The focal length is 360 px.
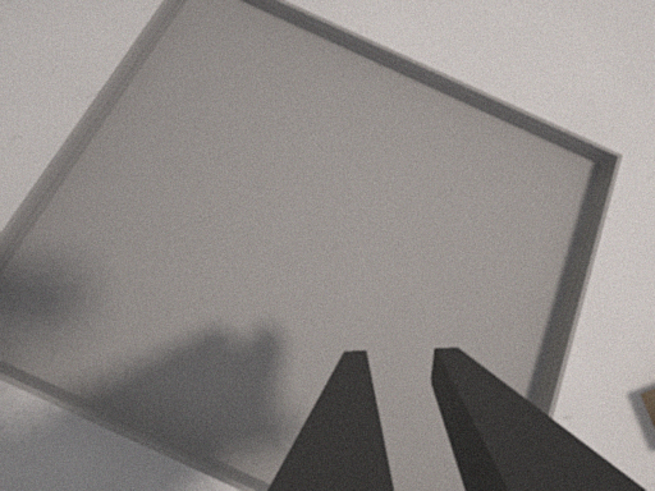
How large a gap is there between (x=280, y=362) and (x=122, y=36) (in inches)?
7.80

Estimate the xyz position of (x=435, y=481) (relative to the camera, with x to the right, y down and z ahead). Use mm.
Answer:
(50, 109, 166)

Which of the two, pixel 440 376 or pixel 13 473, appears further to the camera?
pixel 13 473

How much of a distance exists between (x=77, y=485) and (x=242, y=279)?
11.1 centimetres

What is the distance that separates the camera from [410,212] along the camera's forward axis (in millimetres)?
192

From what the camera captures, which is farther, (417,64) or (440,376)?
(417,64)

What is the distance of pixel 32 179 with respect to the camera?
0.180 meters

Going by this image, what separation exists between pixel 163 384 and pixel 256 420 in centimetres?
4.5

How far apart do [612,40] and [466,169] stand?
0.473 feet

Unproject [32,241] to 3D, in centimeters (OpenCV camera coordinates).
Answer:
(-14.0, -0.2, 17.1)

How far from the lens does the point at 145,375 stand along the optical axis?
164 mm

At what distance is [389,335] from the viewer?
0.178m

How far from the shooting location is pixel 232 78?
0.653ft

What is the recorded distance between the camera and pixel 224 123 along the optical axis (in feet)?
0.633

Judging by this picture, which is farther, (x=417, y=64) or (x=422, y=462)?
(x=417, y=64)

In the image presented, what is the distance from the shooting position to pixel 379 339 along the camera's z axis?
17.7 cm

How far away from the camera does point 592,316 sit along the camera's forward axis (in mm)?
193

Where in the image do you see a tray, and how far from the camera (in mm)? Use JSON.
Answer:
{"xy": [293, 242], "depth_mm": 183}
